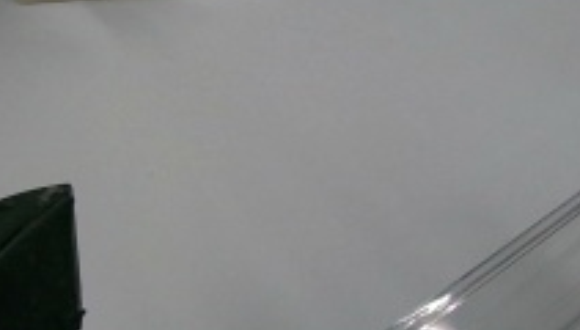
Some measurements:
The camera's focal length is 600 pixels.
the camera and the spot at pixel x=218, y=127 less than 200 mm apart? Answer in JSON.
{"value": false}
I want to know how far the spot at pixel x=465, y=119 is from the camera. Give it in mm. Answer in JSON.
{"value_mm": 238}
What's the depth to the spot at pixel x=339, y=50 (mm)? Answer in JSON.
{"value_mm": 276}
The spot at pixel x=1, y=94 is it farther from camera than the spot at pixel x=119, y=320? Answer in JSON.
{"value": true}
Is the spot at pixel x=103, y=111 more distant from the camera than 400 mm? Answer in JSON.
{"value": false}
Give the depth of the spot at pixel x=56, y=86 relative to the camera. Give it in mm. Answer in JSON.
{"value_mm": 285}
